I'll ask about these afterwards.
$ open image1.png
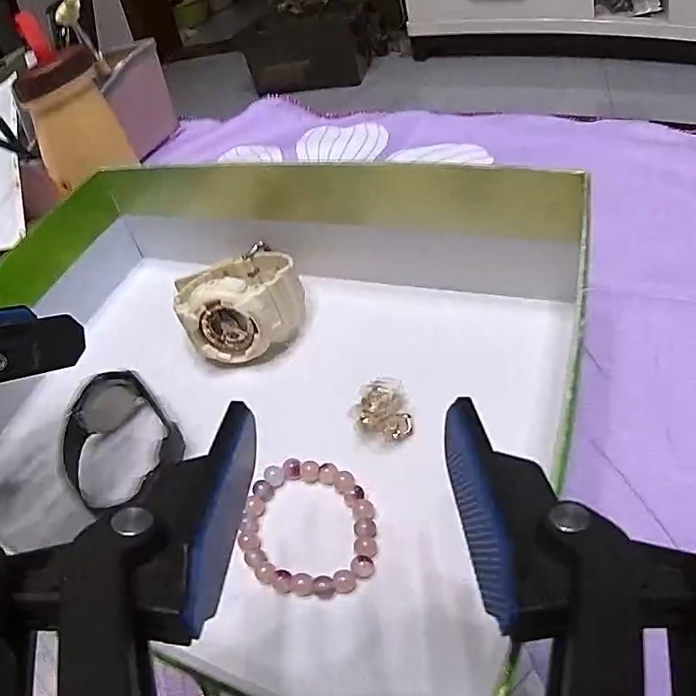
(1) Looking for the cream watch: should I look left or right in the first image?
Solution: Left.
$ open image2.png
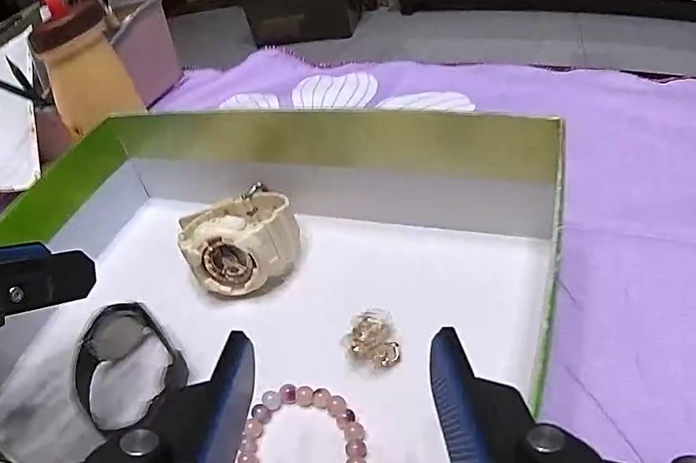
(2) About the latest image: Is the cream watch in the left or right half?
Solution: Left.
